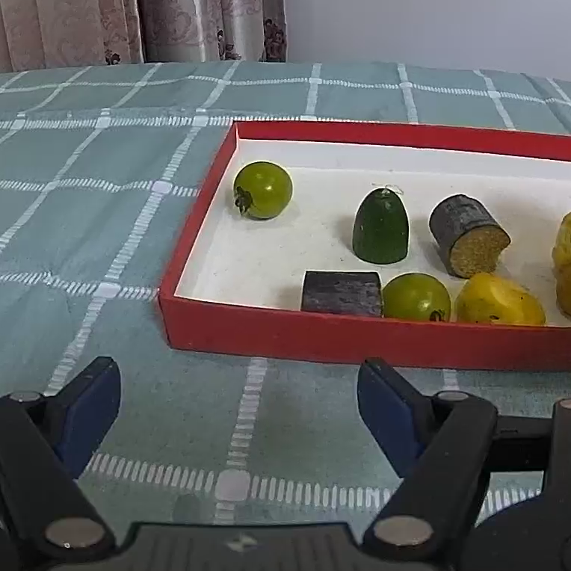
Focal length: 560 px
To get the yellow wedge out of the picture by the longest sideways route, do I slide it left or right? Left
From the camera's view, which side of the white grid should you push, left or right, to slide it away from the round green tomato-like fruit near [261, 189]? Right
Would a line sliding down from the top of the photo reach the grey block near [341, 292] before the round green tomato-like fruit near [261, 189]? No
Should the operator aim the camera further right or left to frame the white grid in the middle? Left
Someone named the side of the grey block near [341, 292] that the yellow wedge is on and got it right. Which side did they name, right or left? Right
